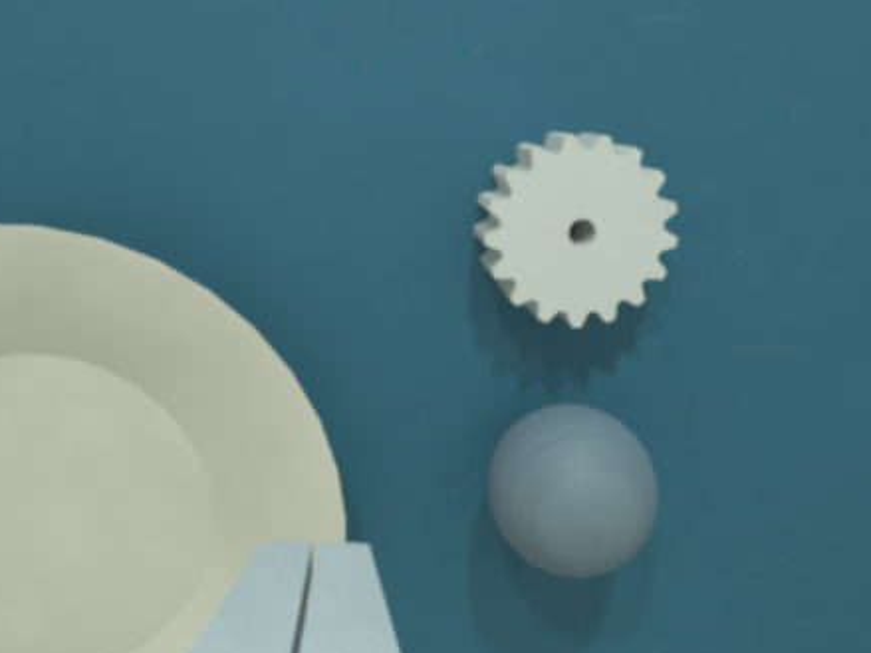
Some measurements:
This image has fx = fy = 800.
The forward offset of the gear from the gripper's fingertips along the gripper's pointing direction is 9.2cm.
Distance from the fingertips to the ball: 9.0cm.
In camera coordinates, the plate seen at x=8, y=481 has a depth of 21.7cm.
